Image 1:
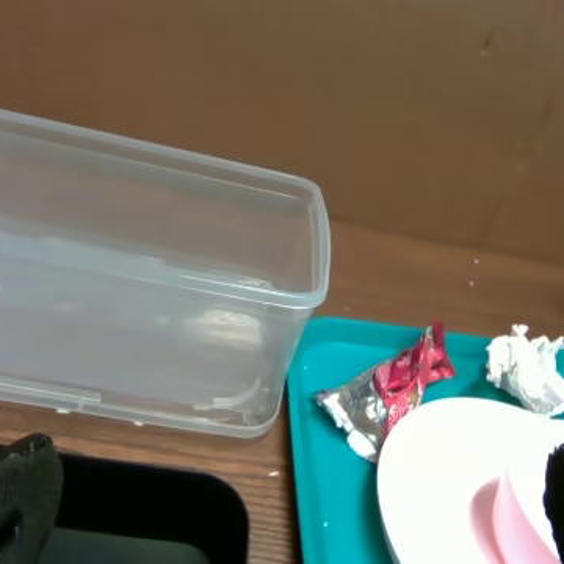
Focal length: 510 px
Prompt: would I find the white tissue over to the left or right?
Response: right

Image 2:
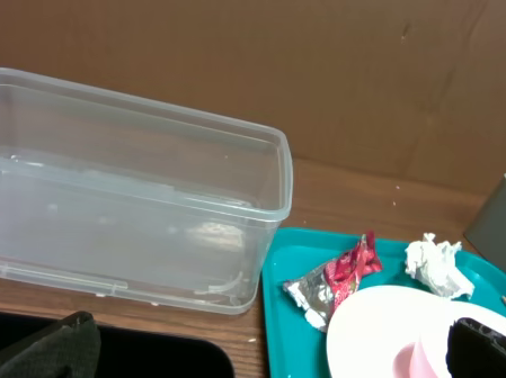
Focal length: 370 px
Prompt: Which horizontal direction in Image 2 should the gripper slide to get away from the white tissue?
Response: left

